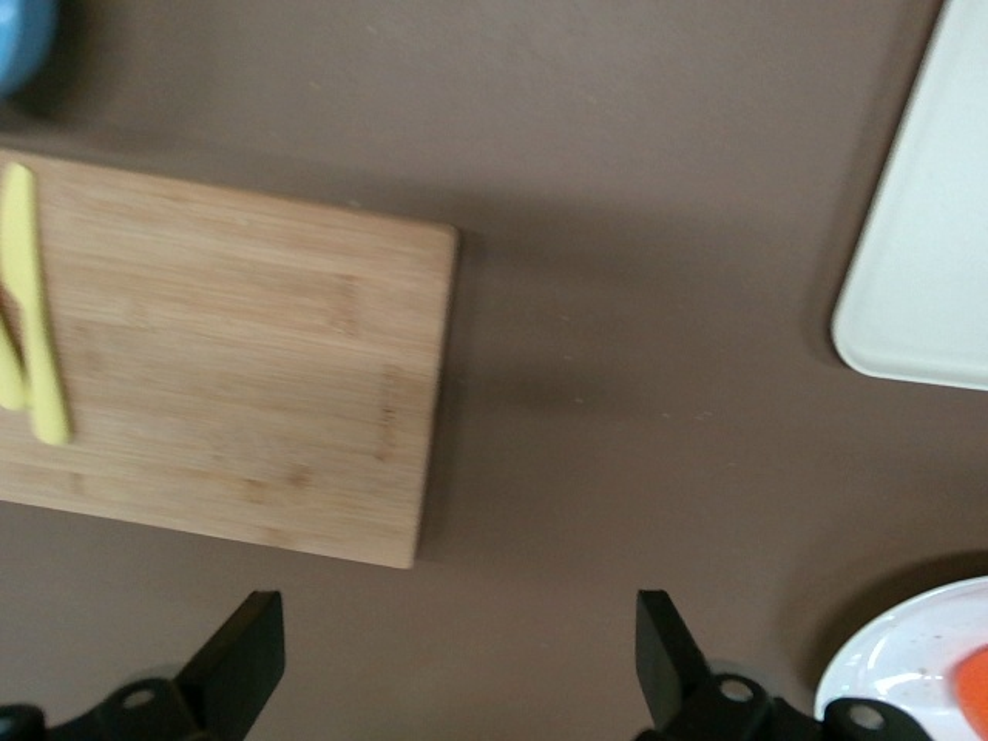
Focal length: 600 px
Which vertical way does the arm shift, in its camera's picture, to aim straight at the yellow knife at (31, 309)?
Up
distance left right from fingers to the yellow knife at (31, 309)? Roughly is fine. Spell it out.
Left two hundred sixty-three millimetres
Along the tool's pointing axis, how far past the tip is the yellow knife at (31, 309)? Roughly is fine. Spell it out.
One hundred ninety millimetres
